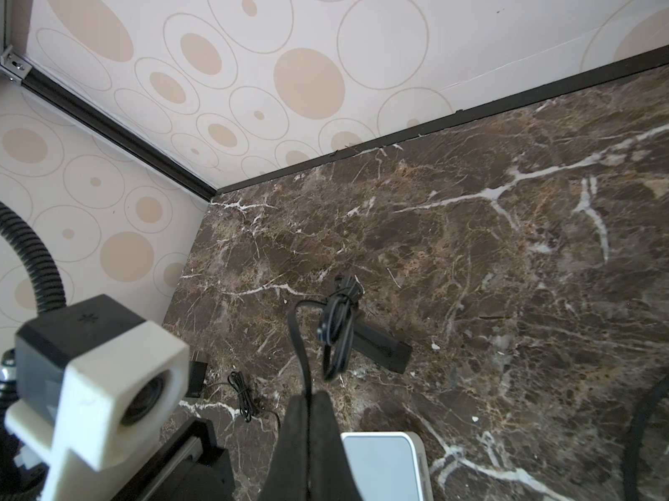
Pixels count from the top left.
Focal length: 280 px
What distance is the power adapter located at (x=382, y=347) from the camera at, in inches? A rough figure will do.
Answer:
11 in.
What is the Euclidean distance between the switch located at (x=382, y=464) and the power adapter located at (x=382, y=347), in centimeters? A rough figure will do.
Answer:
9 cm.
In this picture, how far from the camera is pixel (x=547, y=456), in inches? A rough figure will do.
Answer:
8 in.
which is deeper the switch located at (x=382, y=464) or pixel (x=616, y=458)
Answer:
The switch located at (x=382, y=464).
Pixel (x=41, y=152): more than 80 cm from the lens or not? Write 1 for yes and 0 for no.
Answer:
0
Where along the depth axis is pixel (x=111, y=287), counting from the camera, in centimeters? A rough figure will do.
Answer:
56 cm.
